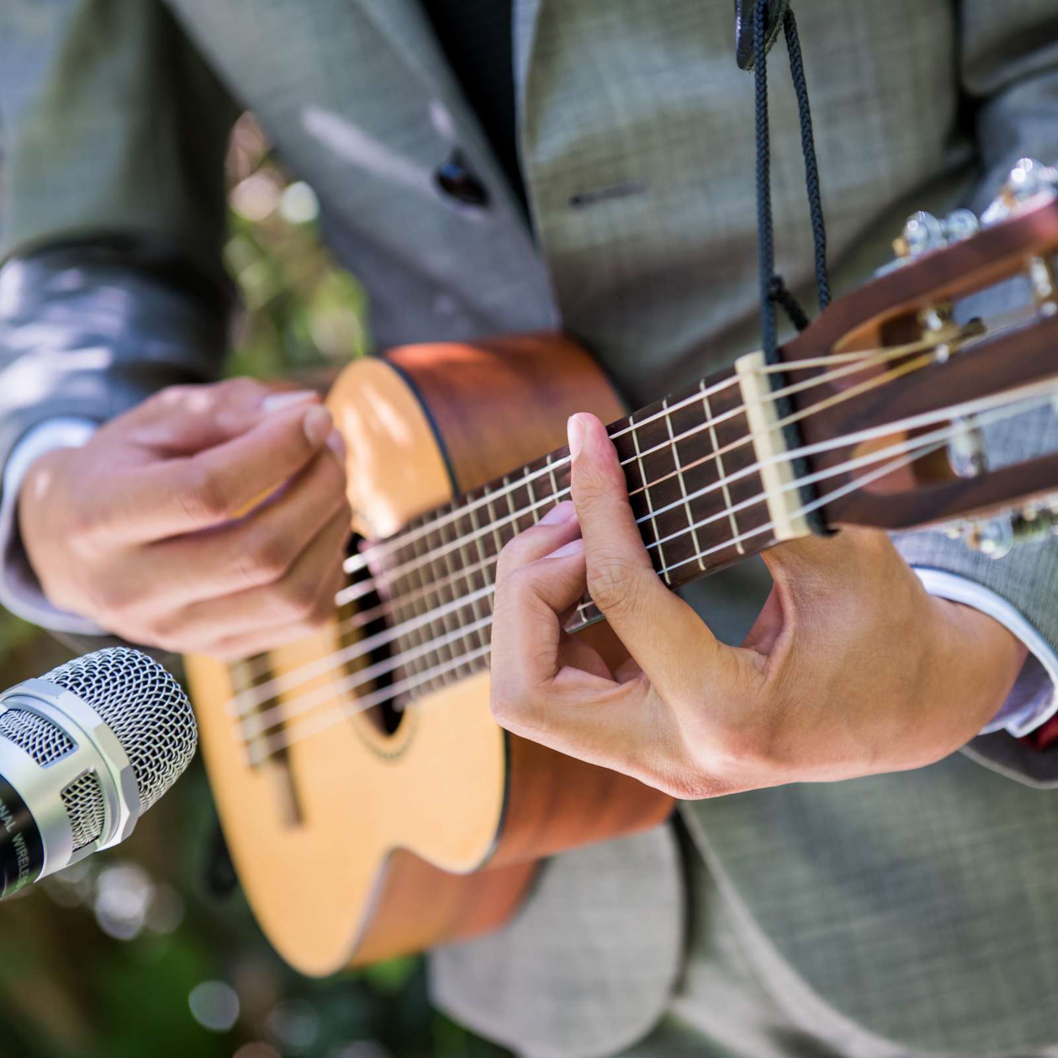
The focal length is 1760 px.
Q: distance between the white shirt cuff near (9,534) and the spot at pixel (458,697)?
Somewhere around 255 mm.

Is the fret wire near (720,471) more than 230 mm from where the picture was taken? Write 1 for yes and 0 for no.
1

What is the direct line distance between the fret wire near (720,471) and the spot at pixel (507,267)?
Somewhere around 292 mm.

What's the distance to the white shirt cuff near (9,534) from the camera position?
Estimated at 833 mm.

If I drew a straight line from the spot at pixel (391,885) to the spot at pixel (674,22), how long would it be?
Close to 414 mm.

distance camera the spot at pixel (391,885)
About 831 mm from the camera.

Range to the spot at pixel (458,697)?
It's 730 mm away.

